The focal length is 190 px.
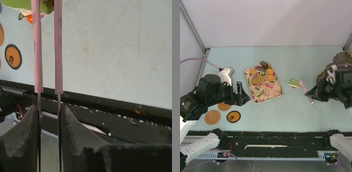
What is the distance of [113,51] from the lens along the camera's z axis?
38.2cm

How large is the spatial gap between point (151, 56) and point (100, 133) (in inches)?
8.45

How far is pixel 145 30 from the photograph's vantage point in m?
0.337

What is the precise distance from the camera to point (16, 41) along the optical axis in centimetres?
54.4

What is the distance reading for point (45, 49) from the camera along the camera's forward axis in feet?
1.585

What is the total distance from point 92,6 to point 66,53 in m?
0.122

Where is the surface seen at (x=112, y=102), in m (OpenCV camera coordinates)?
(0.055, 0.036, 0.433)

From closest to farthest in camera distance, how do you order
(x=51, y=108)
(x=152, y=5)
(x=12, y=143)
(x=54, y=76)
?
1. (x=12, y=143)
2. (x=152, y=5)
3. (x=54, y=76)
4. (x=51, y=108)

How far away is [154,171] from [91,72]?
0.396 m

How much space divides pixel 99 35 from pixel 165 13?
4.72 inches

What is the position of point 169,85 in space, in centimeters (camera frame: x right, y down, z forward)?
(13.9, -0.1, 34.7)

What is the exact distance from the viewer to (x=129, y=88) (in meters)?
0.390

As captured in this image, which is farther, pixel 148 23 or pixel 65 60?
pixel 65 60

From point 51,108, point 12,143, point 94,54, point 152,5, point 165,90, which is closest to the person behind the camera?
point 12,143

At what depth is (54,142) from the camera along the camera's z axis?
0.589 metres

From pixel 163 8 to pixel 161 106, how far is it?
0.164 metres

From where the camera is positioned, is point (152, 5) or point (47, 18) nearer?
point (152, 5)

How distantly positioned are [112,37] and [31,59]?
10.19 inches

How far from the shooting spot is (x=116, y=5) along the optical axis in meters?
0.349

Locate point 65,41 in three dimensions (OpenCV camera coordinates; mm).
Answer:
(-50, -103, 440)

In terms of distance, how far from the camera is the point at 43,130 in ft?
1.968

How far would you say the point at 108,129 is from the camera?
44.8 cm

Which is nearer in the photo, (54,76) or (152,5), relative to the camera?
(152,5)
